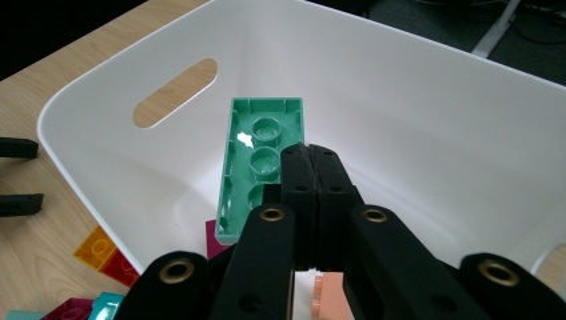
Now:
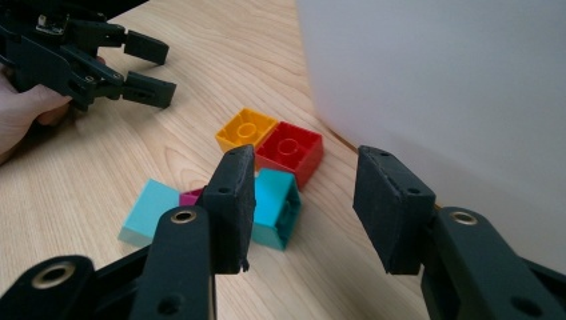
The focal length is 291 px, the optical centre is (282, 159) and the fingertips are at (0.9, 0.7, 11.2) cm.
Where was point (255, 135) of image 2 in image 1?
[106, 251]
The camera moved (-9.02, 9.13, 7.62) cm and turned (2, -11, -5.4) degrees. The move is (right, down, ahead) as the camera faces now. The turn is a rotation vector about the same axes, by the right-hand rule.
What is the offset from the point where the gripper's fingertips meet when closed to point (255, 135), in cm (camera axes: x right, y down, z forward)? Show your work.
Same point in image 1: (106, 251)
Lens distortion: small
Corrected for the turn = (106, 251) rotated by (-2, 11, 5.4) degrees = (166, 240)
Disparity in y = 240 - 135 = 105 px
Pixels from centre = 240 - 159 = 81 px
Depth = (focal length * move down - pixels from centre * move ahead) / disparity = (291 * 9.13 - 81 * 7.62) / 105 = (2656.83 - 617.22) / 105 = 2039.61 / 105 = 19.4 cm
Right of the camera = (x - centre x) * depth / focal length = (255 - 282) * 19.4 / 291 = -1.8 cm
Down from the camera = (y - centre y) * depth / focal length = (135 - 159) * 19.4 / 291 = -1.6 cm
Offset = (right, down, depth) - fingertips = (-1.8, -1.6, 19.4) - (0.9, 0.7, 11.2) = (-2.7, -2.3, 8.2) cm
Between the fingers? no
